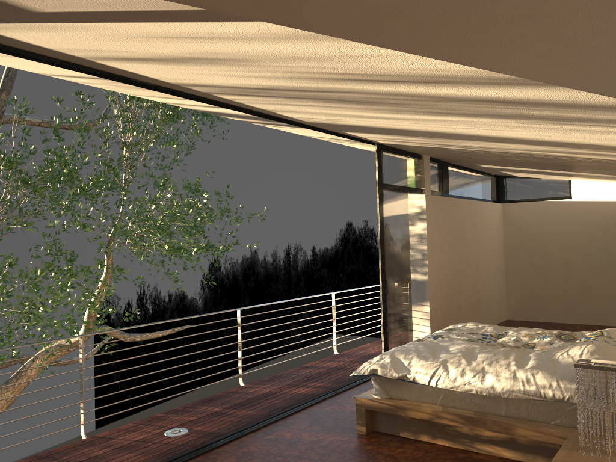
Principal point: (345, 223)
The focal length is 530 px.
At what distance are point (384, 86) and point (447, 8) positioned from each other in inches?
40.6

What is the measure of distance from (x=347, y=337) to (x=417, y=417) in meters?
40.4

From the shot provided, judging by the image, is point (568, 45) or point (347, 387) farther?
point (347, 387)

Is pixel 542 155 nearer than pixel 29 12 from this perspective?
No

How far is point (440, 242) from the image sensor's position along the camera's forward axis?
6.93 meters

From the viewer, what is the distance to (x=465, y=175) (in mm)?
8023

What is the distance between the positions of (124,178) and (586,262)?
722 cm

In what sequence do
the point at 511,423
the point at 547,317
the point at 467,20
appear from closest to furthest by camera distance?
the point at 467,20 → the point at 511,423 → the point at 547,317

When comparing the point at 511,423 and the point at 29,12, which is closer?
the point at 29,12

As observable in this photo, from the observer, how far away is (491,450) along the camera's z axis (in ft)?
11.4

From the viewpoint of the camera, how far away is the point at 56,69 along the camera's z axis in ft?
10.9

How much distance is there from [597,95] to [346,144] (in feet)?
13.7

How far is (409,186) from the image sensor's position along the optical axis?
20.9 ft

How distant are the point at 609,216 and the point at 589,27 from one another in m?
7.05

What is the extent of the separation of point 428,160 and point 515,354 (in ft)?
11.6

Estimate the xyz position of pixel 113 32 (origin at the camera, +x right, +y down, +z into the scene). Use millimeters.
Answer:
(-986, -812, 2262)

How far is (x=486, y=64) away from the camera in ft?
7.26

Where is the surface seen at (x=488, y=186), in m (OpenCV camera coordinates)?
(2.39, -0.61, 8.84)

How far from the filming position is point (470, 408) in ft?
11.7

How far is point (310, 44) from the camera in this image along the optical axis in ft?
7.03

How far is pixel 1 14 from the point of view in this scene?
216 cm

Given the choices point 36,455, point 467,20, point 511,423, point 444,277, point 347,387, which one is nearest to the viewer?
point 467,20

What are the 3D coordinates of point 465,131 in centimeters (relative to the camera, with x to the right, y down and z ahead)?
(95, -72, 419)
